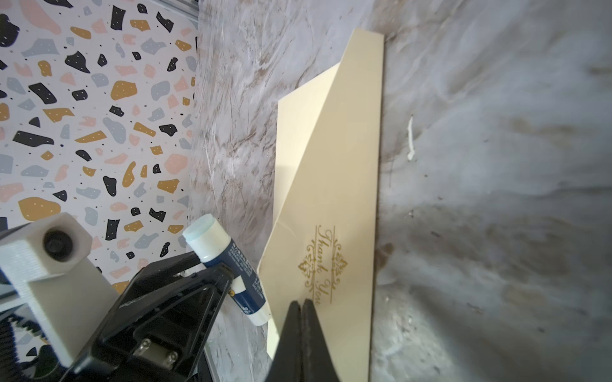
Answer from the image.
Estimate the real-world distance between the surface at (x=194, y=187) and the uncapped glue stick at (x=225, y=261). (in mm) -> About 435 millimetres.
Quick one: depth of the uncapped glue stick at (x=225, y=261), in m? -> About 0.153 metres.
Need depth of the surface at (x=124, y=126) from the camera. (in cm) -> About 56.7 centimetres.
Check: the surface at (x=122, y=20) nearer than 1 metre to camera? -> Yes.
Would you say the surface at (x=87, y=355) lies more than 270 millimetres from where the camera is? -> No.
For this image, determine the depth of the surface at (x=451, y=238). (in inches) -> About 3.3 inches.
